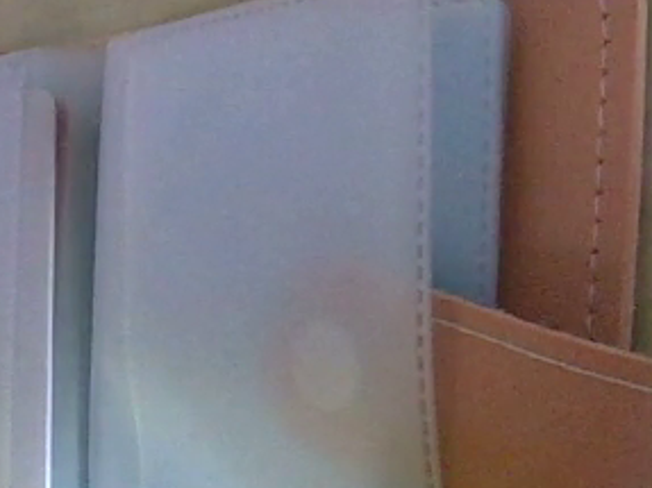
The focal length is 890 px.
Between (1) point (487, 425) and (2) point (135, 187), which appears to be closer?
(1) point (487, 425)

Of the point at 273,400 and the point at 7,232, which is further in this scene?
the point at 7,232

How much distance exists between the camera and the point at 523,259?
0.300ft

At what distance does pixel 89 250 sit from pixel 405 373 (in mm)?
57

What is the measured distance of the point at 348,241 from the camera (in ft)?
0.297

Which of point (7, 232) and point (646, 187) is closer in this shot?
point (646, 187)

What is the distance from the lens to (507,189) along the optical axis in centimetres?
9.3

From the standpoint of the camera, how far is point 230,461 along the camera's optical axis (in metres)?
0.101

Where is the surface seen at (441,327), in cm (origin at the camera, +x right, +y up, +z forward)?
(1.1, -0.8, 8.4)

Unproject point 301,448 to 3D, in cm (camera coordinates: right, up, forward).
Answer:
(-0.3, -2.2, 9.4)

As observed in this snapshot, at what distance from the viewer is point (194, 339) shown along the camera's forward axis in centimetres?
10.6

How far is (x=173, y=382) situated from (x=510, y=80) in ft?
0.174

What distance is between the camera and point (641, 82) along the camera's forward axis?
88 millimetres

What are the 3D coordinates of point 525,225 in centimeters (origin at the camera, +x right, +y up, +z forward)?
(2.1, 0.2, 9.1)

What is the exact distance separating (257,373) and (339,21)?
39 millimetres

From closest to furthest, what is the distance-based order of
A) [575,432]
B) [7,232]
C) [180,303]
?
[575,432] < [180,303] < [7,232]

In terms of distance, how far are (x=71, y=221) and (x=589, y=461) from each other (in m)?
0.079

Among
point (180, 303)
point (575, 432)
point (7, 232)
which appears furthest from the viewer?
point (7, 232)

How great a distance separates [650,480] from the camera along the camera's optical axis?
7.7 cm

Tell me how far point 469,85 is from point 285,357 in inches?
1.36

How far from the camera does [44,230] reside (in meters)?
0.126

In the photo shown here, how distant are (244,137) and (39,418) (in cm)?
5.4

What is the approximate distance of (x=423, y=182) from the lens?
8.6 cm
